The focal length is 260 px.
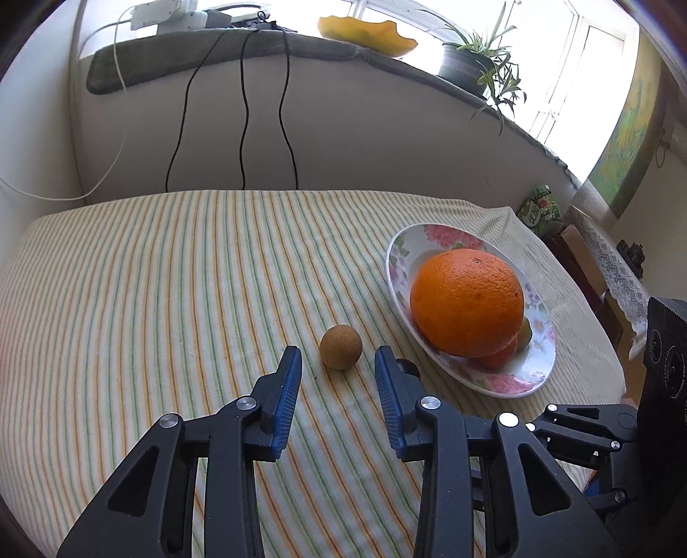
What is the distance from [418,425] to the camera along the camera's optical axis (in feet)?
0.231

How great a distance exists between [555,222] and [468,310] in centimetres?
86.2

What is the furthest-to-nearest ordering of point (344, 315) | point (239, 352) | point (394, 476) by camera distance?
point (344, 315), point (239, 352), point (394, 476)

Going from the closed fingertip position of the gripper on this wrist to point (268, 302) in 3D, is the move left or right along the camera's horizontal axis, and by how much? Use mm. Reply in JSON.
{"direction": "left", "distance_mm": 47}

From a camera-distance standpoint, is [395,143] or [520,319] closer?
[520,319]

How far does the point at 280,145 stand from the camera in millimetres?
372

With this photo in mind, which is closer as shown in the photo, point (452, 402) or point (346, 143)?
point (452, 402)

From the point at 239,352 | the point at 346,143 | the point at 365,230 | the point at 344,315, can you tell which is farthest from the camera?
the point at 346,143

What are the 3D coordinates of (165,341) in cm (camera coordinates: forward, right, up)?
(13.2, -10.4, -3.4)

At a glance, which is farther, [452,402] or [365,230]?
[365,230]

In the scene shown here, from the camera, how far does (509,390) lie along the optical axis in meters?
0.133

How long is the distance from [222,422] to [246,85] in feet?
1.275

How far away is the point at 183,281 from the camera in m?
0.163

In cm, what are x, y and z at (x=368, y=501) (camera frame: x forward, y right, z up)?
(10.0, 1.5, -11.1)

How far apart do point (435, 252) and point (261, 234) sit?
0.515 feet

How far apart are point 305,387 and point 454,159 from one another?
571mm

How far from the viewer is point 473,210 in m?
0.367

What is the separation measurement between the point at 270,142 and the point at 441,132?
33.6cm

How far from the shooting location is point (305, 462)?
0.360 ft

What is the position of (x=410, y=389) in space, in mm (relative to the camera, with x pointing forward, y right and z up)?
(87, 26, -38)

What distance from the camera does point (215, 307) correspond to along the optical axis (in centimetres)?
15.9

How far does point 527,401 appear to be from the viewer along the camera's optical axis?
160mm

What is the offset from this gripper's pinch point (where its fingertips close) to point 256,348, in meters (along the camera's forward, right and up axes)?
(0.019, -0.048, -0.003)

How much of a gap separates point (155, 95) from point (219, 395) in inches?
15.27

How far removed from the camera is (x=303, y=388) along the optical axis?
140mm

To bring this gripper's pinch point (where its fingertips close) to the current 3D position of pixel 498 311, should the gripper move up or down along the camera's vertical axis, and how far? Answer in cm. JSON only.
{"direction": "up", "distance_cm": 2.1}

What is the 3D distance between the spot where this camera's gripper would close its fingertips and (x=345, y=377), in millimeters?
30
